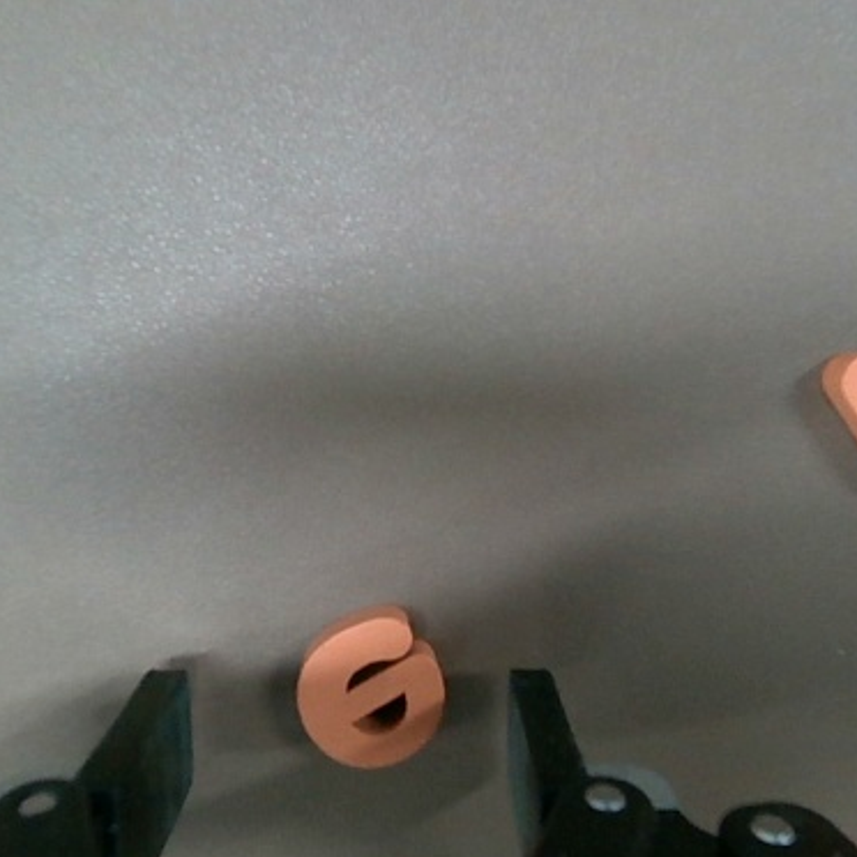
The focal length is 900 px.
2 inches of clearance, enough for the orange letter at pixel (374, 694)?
yep
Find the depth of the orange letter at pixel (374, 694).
about 15 centimetres
